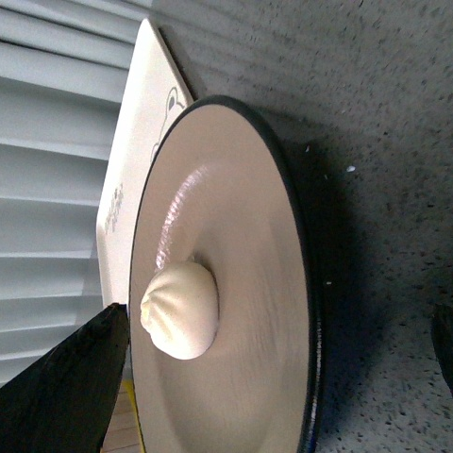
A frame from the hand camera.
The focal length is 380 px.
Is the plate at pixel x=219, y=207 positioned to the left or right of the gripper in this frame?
Left
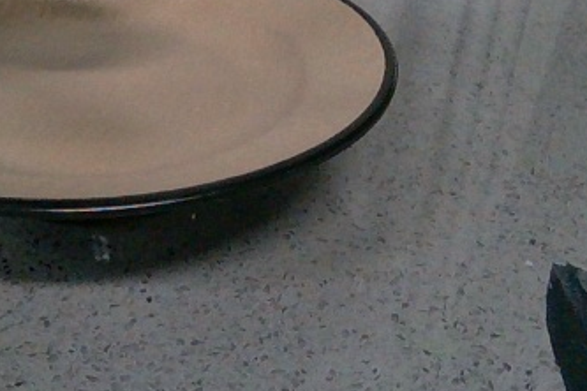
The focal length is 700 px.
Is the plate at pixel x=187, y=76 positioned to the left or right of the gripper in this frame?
Left
